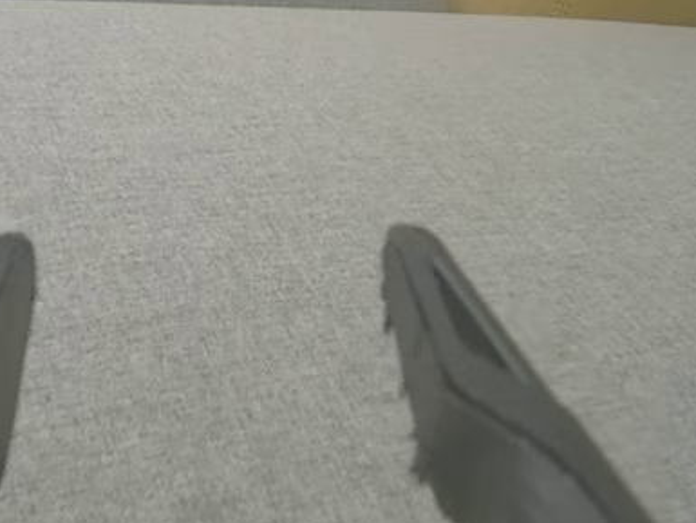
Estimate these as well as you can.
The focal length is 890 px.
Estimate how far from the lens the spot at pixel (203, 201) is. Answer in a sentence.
The spot at pixel (203, 201) appears at a camera distance of 22.1 centimeters.
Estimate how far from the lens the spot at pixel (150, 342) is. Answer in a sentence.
The spot at pixel (150, 342) appears at a camera distance of 18.0 centimeters.
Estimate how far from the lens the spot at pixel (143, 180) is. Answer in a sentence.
The spot at pixel (143, 180) appears at a camera distance of 22.2 centimeters.
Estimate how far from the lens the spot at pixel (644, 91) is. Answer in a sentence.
The spot at pixel (644, 91) appears at a camera distance of 37.5 centimeters.
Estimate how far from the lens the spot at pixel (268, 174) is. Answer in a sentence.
The spot at pixel (268, 174) appears at a camera distance of 24.0 centimeters.
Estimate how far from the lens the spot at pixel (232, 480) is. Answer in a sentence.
The spot at pixel (232, 480) appears at a camera distance of 16.2 centimeters.
